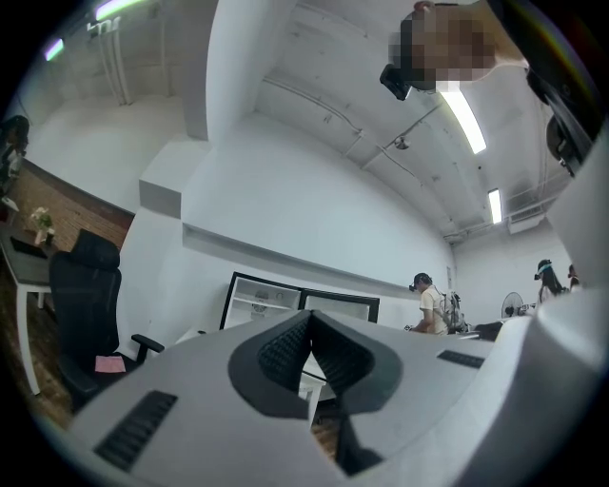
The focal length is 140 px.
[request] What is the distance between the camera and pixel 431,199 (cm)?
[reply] Approximately 228 cm
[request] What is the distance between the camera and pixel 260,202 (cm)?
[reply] Approximately 120 cm
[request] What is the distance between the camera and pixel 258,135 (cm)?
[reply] Approximately 138 cm
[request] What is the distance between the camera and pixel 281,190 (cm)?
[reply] Approximately 133 cm
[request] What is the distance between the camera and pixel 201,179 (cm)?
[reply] Approximately 95 cm
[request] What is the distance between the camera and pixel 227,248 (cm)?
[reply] Approximately 115 cm
